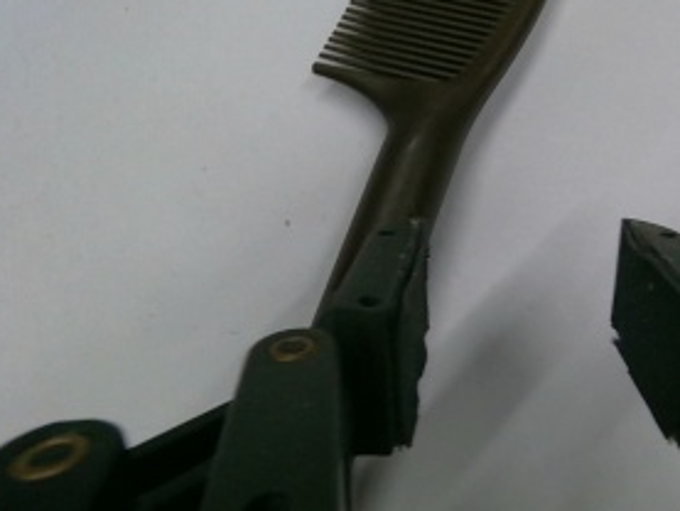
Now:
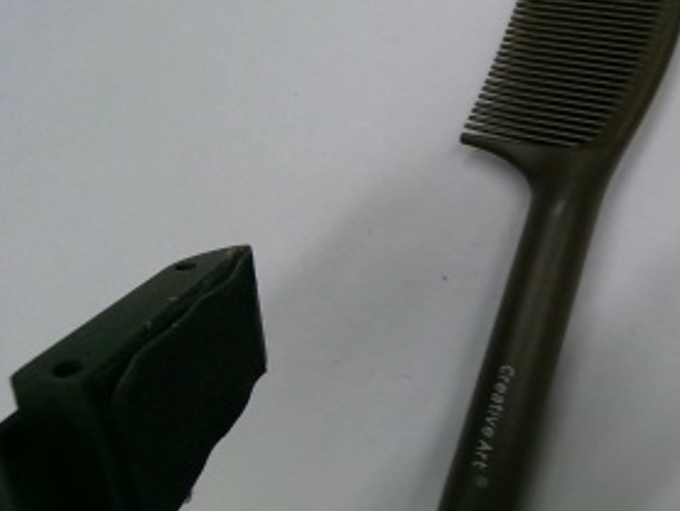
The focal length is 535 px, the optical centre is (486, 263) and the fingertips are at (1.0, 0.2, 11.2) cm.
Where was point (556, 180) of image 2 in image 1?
[413, 114]
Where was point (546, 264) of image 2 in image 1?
[396, 204]
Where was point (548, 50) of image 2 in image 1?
out of view
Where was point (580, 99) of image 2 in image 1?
[447, 34]
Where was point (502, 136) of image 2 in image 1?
[358, 68]
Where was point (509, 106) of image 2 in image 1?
[369, 38]
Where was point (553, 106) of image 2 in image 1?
[417, 40]
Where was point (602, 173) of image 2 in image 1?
[464, 110]
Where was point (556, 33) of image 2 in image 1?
out of view
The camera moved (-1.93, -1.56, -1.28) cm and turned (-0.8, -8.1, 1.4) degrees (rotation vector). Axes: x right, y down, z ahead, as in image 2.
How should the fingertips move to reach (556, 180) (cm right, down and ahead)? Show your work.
In image 1: (413, 114)
Lens distortion: small
With the camera's turn undone = (413, 114) rotated by (0.8, 8.1, -1.4) degrees = (485, 108)
Parallax in y = 108 - 180 = -72 px
Pixels from centre = 108 - 263 = -155 px
Depth = (focal length * move down - pixels from centre * move ahead) / parallax = (535 * (-1.56) - (-155) * (-1.28)) / (-72) = (-834.6 - 198.4) / (-72) = -1033 / (-72) = 14.3 cm
Right of the camera = (x - centre x) * depth / focal length = (556 - 486) * 14.3 / 535 = 1.9 cm
Down from the camera = (y - centre y) * depth / focal length = (180 - 263) * 14.3 / 535 = -2.2 cm
Offset = (right, down, depth) - fingertips = (1.9, -2.2, 14.3) - (1.0, 0.2, 11.2) = (0.9, -2.4, 3.1) cm
If I closed now, would that point be between the fingertips? no
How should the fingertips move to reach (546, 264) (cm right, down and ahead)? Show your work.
In image 1: (396, 204)
Lens distortion: small
With the camera's turn undone = (396, 204) rotated by (0.8, 8.1, -1.4) degrees = (471, 199)
Parallax in x = 471 - 546 = -75 px
Pixels from centre = 471 - 486 = -15 px
Depth = (focal length * move right - pixels from centre * move ahead) / parallax = (535 * (-1.93) - (-15) * (-1.28)) / (-75) = (-1032.55 - 19.2) / (-75) = -1051.75 / (-75) = 14.0 cm
Right of the camera = (x - centre x) * depth / focal length = (546 - 486) * 14.0 / 535 = 1.6 cm
Down from the camera = (y - centre y) * depth / focal length = (264 - 263) * 14.0 / 535 = 0.0 cm
Offset = (right, down, depth) - fingertips = (1.6, 0.0, 14.0) - (1.0, 0.2, 11.2) = (0.6, -0.2, 2.8) cm
If I closed now, would that point be between the fingertips? no
